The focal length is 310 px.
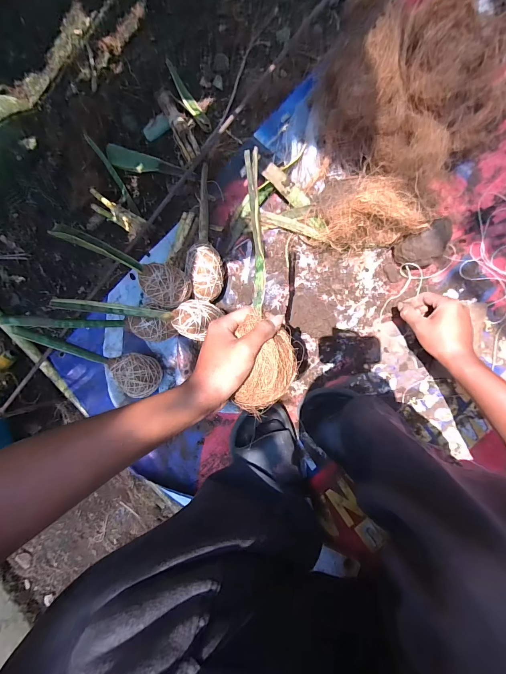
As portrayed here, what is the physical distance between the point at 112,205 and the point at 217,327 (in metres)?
0.45

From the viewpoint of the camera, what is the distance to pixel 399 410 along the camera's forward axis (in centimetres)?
52.5

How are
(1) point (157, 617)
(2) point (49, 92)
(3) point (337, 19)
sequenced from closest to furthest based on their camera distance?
1. (1) point (157, 617)
2. (3) point (337, 19)
3. (2) point (49, 92)

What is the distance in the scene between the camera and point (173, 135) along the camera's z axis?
611 mm

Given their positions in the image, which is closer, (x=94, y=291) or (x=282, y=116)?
(x=282, y=116)

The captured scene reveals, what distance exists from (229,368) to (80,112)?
2.252ft

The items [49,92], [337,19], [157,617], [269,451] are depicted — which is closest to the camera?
[157,617]

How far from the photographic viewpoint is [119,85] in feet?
2.09

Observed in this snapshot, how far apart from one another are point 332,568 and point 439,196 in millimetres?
670

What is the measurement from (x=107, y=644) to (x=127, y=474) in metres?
0.46

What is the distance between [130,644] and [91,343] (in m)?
0.54

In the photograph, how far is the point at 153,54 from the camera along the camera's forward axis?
24.66 inches

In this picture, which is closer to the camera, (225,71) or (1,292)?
(225,71)

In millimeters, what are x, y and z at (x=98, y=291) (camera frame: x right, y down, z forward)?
(-316, -92, 634)

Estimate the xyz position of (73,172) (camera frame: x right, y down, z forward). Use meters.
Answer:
(-0.372, -0.342, 0.644)

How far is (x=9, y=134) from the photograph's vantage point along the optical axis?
65.7cm

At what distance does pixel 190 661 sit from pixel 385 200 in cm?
51.4

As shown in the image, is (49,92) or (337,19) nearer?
(337,19)

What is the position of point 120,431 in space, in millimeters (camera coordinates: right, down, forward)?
(-107, 76, 250)

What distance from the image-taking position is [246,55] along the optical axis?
0.59 meters

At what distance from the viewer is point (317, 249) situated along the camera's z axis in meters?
0.57

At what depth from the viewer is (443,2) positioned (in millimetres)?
408

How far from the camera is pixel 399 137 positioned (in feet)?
1.54
